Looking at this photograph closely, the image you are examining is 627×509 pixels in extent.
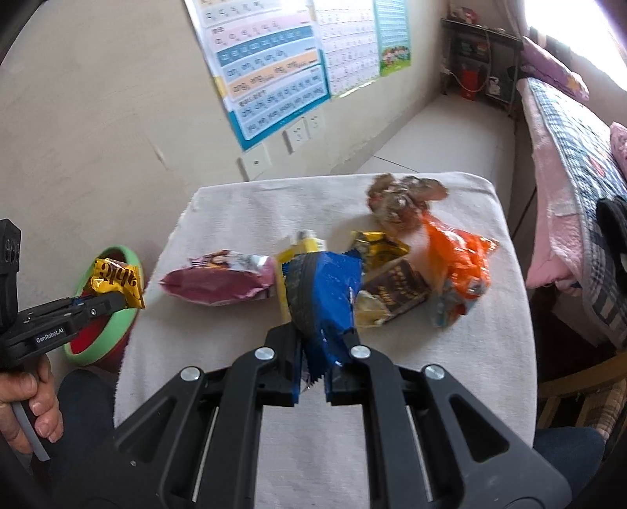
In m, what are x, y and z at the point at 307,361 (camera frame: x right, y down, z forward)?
(-0.002, 0.044, 0.085)

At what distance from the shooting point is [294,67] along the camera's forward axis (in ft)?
1.842

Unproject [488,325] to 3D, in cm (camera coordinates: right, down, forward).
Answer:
(19.6, 8.8, 20.4)

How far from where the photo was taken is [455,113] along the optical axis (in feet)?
4.330

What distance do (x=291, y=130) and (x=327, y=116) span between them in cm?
17.8

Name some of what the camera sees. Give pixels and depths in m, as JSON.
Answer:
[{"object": "blue wrapper", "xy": [325, 298], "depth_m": 0.092}, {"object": "worktop", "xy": [313, 444], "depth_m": 0.174}, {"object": "pink bag", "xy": [223, 282], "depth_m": 0.249}]

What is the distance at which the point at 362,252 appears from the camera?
25.3cm

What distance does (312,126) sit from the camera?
747 mm

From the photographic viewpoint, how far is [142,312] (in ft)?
0.948

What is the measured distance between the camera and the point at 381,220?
0.287 meters

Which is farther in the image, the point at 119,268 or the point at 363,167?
the point at 363,167

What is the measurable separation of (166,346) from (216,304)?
0.107 m

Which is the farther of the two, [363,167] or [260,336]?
[363,167]

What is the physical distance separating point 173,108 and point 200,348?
1.553 ft

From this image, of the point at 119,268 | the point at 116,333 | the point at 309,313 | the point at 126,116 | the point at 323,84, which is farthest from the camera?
the point at 323,84

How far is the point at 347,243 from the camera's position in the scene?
0.992 feet

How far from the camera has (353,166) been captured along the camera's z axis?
3.429ft

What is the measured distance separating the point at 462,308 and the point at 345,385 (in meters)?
0.188
